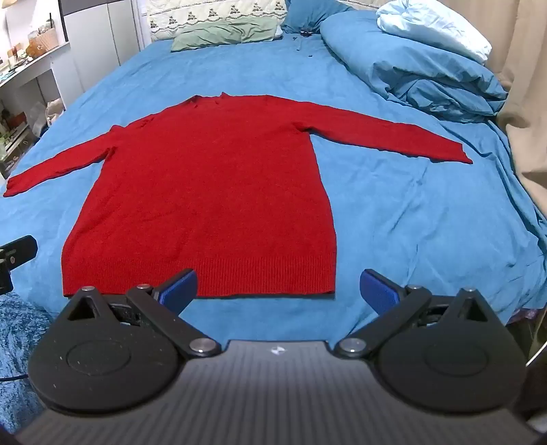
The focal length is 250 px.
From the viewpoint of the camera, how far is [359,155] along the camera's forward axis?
1.550 ft

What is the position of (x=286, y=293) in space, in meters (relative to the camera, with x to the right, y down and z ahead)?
(0.011, 0.087, 0.296)

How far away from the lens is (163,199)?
397mm

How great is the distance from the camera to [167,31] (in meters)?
1.340

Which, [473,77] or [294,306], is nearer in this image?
[294,306]

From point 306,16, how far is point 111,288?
180.6 cm

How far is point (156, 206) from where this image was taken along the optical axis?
38.7cm

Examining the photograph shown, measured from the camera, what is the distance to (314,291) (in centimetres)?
29.3

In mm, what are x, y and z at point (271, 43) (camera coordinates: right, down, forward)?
(-32, -982, 1175)

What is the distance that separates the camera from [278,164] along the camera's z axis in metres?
0.449

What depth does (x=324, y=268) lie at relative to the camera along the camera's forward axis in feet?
1.024

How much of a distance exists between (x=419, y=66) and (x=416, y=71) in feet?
0.081

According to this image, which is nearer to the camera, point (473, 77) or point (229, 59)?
point (473, 77)

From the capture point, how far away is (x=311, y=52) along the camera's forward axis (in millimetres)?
1003

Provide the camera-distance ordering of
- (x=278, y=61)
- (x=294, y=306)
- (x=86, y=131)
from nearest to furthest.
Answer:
(x=294, y=306) → (x=86, y=131) → (x=278, y=61)

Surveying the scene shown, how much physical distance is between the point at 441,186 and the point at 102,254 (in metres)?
0.599

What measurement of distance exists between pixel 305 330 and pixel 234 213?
0.196 m

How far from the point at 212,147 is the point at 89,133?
50.8 cm

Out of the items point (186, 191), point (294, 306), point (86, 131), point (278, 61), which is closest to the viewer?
point (294, 306)

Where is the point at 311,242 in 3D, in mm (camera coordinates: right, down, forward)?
(45, 29, 340)

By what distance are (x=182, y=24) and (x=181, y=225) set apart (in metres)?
1.774

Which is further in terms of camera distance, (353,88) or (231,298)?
(353,88)

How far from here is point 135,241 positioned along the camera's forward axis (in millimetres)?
341
